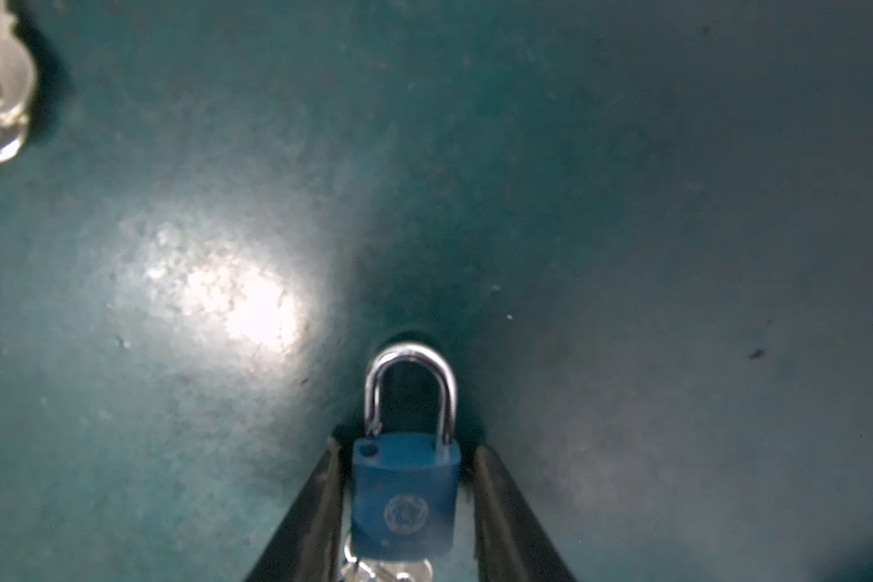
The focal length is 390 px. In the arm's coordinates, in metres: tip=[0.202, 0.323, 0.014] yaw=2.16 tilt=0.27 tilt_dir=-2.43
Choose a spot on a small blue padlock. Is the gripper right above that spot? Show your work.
Small blue padlock: at (404, 498)
Spot straight below the gripper: (405, 470)
Error right in the picture: about 0.000 m
Error up in the picture: about 0.002 m
Picture right, in the arm's axes = (cos(yaw), sin(yaw)) = (cos(2.16), sin(2.16)) = (-0.556, 0.831)
Picture up, in the arm's axes = (-sin(yaw), cos(yaw)) = (-0.831, -0.556)
Move = error right * picture right + error up * picture up = 0.000 * (-0.556, 0.831) + 0.002 * (-0.831, -0.556) = (-0.002, -0.001) m
Target = tip + move = (0.202, 0.323) + (-0.002, -0.001) = (0.200, 0.322) m
Distance to move = sqrt((-0.002)^2 + (-0.001)^2) = 0.002 m
Lined up (within 0.02 m)? 0.002 < 0.02, so yes
